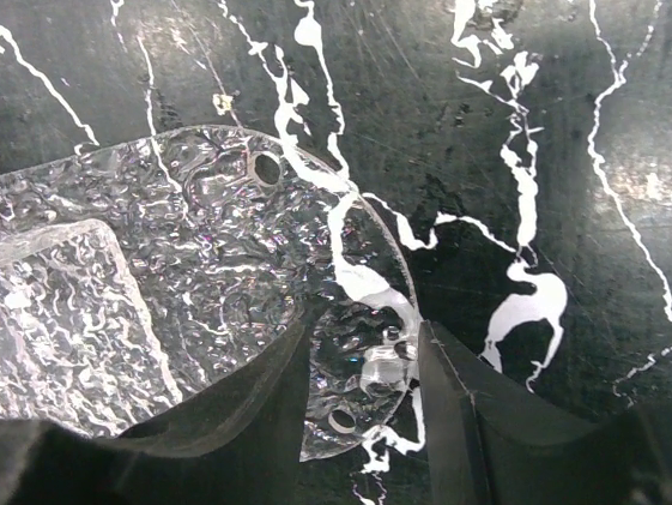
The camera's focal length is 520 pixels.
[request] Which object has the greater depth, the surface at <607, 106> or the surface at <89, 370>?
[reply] The surface at <89, 370>.
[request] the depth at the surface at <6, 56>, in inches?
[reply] 6.6 in.
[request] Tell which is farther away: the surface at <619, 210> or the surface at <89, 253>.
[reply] The surface at <89, 253>.
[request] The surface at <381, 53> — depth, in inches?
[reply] 5.1 in.
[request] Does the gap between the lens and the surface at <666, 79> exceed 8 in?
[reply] Nope.
